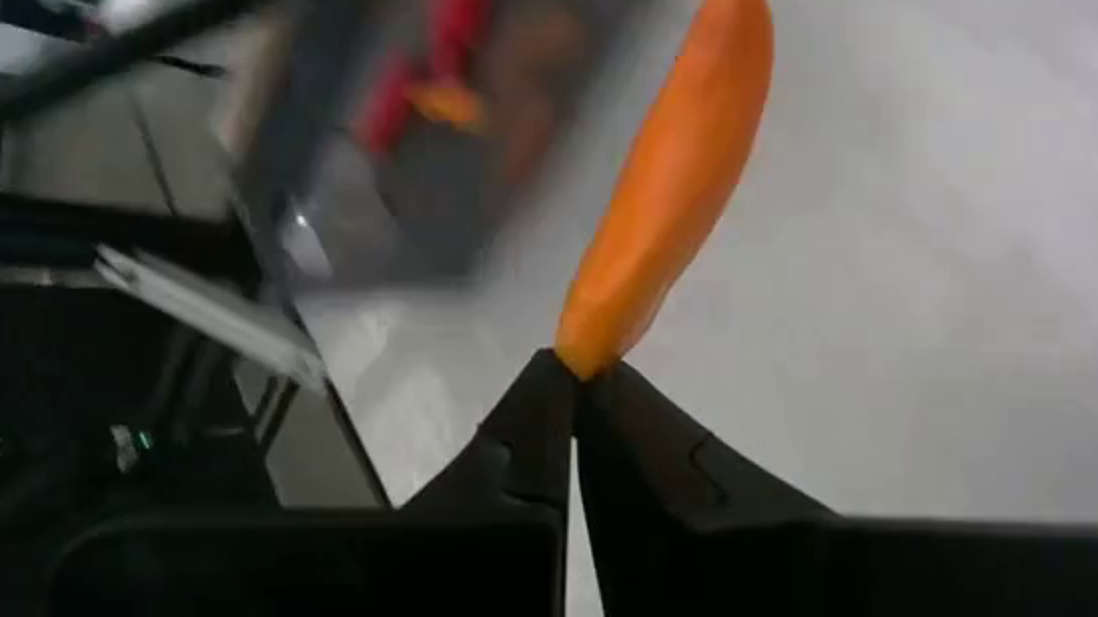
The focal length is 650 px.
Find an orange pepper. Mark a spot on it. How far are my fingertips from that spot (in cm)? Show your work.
Where the fingertips would meet: at (581, 370), depth: about 10.9 cm
Orange pepper: at (670, 165), depth: about 9.2 cm
Ahead = object depth - fingertip depth = 9.2 - 10.9 = -1.7 cm
Right of the fingertips: about 1.1 cm
Down from the fingertips: about -3.2 cm
Straight-line distance = sqrt(ahead^2 + right^2 + down^2) = sqrt((-1.7)^2 + 1.1^2 + (-3.2)^2) = 3.8 cm
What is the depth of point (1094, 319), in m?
0.148
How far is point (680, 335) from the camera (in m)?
0.223
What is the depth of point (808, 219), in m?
0.196
